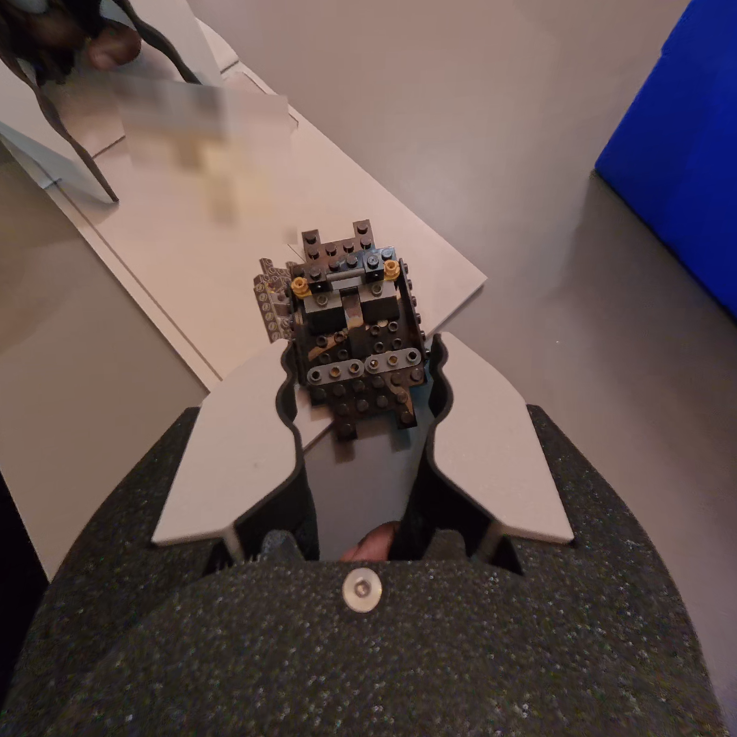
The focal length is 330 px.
point (666, 70) z-depth = 4.7 in
depth to point (586, 59) = 7.3 in
point (636, 491) depth estimate = 5.3 in
point (24, 295) depth from viewpoint = 6.2 in
deeper object, point (165, 473) vs point (624, 221) = point (624, 221)
